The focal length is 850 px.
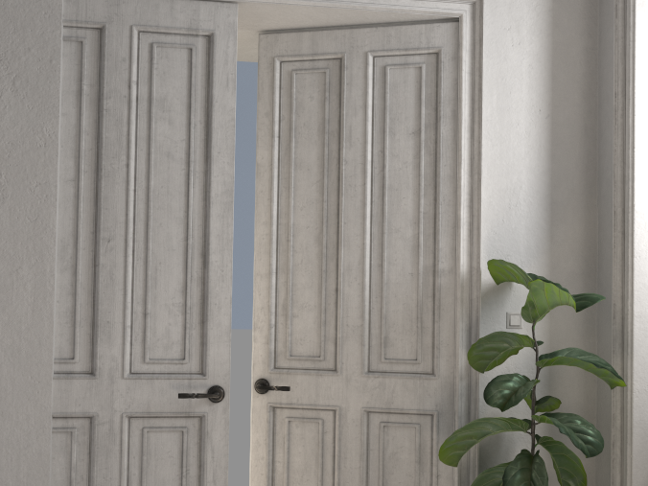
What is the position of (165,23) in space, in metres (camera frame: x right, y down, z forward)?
(-0.73, -1.01, 4.00)

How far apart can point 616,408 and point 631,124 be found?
131 cm

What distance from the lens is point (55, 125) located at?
3.88 meters

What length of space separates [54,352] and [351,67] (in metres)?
1.98

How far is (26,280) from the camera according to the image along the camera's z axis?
12.5 feet

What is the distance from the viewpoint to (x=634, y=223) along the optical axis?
12.6 feet

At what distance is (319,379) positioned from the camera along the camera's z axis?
4.24 m

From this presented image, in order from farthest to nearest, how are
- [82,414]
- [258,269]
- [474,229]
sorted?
[258,269] > [474,229] > [82,414]

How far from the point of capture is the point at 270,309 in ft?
14.2

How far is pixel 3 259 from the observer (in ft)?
12.5

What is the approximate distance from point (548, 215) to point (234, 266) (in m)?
41.4

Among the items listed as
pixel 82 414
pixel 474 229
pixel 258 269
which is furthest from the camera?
pixel 258 269

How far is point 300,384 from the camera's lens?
426 cm

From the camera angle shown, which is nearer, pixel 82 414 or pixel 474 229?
pixel 82 414

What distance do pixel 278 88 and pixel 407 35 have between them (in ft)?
2.34

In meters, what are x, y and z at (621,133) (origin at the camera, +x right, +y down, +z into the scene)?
(1.38, -0.51, 3.94)

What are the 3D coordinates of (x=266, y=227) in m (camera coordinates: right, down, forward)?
(-0.30, -0.08, 4.38)

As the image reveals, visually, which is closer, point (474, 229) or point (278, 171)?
point (474, 229)

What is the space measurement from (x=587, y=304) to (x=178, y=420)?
1.89 metres

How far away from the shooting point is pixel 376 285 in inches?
166

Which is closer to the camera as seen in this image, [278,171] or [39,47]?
[39,47]

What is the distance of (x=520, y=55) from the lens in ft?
13.8

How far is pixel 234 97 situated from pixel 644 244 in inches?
79.1
